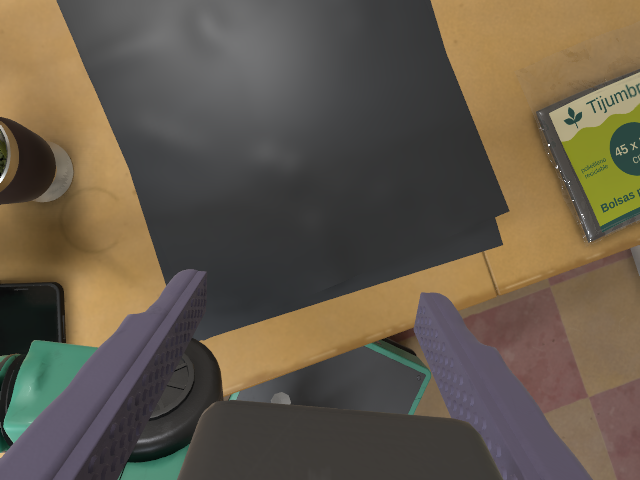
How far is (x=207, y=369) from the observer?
0.954ft

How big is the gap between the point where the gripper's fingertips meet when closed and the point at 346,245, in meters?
0.30

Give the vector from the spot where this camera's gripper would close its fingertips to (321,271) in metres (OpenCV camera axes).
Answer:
(0.004, 0.010, 0.294)

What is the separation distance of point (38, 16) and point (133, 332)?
0.48 m

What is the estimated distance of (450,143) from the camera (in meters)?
0.46

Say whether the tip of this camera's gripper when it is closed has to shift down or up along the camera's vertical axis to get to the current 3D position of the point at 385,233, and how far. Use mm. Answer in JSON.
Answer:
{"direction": "up", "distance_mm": 31}

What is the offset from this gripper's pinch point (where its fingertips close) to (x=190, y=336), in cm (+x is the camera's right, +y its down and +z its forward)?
(-4.0, 0.8, -2.4)

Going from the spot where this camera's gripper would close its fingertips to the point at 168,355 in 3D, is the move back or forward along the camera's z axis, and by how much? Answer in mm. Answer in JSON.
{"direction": "back", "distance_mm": 48}

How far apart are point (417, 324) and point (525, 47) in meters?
0.43

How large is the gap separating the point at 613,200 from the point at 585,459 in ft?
3.72

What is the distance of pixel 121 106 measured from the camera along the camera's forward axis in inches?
17.81

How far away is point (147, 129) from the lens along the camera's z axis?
453 mm

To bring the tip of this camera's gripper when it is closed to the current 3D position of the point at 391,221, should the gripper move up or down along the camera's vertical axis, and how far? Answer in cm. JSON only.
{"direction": "up", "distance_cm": 4.3}

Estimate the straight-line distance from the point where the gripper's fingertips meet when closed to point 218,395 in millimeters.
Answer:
153

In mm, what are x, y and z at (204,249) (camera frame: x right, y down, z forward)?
(-122, 10, 458)

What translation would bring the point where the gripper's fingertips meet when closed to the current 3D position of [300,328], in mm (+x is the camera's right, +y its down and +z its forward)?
(-18, 71, 297)

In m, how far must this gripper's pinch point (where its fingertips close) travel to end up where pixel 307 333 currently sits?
0.31

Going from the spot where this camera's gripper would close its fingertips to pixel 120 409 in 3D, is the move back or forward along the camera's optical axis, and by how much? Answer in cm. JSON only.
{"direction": "back", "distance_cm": 7.7}

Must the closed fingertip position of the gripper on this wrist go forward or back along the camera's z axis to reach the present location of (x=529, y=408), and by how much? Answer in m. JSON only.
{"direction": "back", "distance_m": 0.064}

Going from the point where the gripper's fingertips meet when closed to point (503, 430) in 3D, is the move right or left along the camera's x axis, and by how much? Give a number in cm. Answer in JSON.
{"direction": "right", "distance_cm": 4.3}
